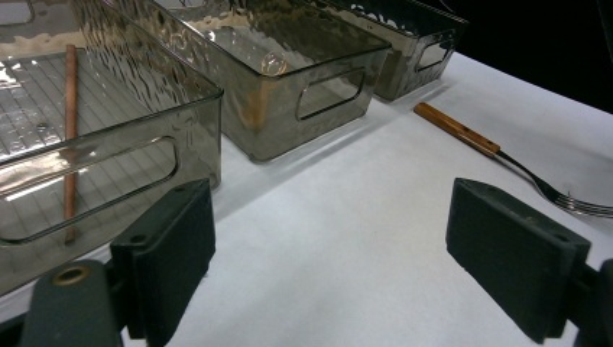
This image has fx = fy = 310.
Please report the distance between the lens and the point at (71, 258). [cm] 16.7 cm
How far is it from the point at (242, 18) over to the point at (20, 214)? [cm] 35.4 cm
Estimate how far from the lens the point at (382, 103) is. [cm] 36.5 cm
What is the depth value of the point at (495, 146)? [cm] 31.1 cm
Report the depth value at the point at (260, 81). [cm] 20.2 cm
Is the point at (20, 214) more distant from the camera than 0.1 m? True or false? true
